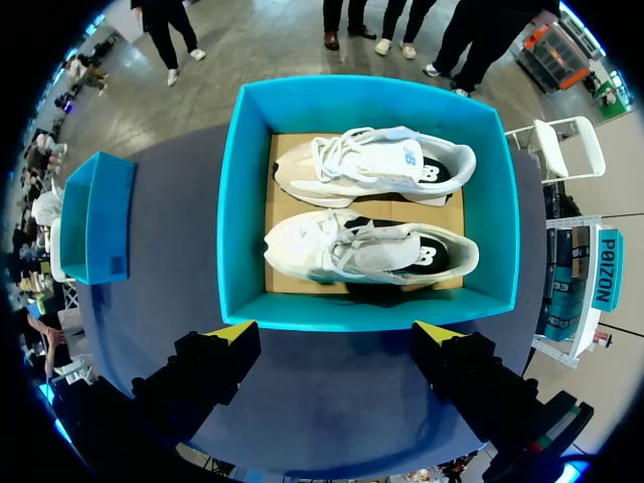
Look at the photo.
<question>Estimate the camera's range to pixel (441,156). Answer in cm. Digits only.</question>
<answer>27.7</answer>
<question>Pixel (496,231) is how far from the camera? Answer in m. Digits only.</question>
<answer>0.249</answer>
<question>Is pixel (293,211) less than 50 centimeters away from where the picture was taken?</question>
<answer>yes</answer>
